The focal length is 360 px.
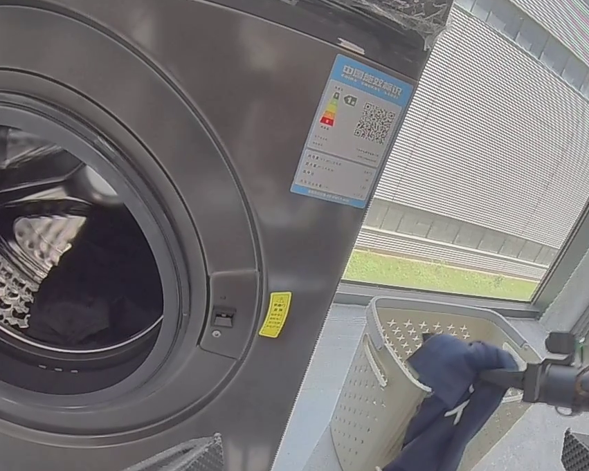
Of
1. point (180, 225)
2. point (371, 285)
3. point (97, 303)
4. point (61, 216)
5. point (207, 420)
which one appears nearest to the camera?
point (180, 225)

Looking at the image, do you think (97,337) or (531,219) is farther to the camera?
(531,219)

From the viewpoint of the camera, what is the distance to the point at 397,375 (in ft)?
1.667

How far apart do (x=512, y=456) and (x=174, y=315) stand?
95.7cm

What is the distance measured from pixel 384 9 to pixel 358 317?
110.8cm

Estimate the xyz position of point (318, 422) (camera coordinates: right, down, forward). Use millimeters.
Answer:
(42, 435, 779)

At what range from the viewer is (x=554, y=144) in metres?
1.233

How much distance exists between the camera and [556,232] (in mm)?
1456

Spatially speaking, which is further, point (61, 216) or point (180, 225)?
point (61, 216)

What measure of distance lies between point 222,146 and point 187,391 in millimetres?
264

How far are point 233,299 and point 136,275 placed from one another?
29.1 centimetres

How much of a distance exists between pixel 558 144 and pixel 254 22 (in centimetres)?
153.9

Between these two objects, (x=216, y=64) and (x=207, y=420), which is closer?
(x=216, y=64)

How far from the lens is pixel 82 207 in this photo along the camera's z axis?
0.555 metres

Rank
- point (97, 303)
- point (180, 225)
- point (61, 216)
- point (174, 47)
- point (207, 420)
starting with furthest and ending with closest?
point (61, 216), point (97, 303), point (207, 420), point (180, 225), point (174, 47)

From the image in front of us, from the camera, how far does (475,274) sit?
4.791 ft

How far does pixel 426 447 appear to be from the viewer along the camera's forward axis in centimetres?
44.8

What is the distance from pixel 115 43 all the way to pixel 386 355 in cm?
52.2

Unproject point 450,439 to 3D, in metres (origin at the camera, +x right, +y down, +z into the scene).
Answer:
(0.214, 0.300, 0.439)

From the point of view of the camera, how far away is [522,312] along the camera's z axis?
154.7 centimetres

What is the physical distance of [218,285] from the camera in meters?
0.323

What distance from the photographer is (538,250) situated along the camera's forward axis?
58.38 inches

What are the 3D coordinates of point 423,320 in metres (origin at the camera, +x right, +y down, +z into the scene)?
(0.270, 0.183, 0.719)
